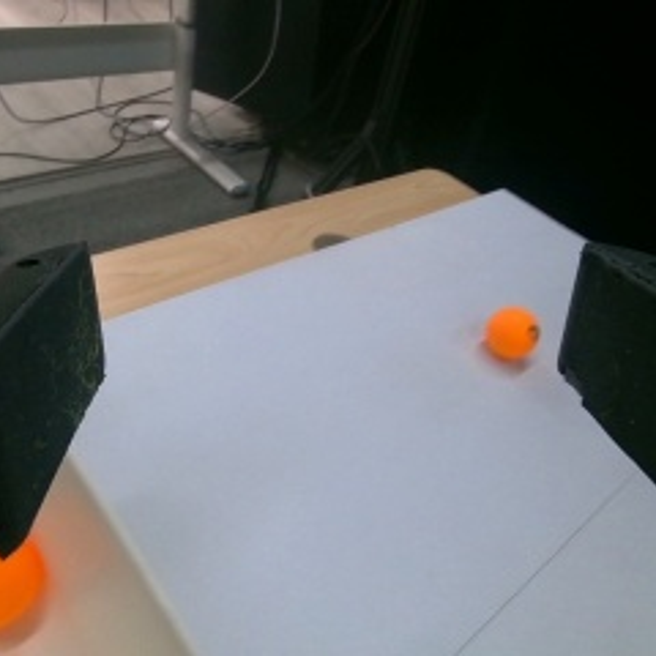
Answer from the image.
width of the orange ball located at (515, 326)? Don't use digits. Answer: four centimetres
Depth to the orange ball located at (515, 326), please. Don't use digits. Answer: forty-five centimetres
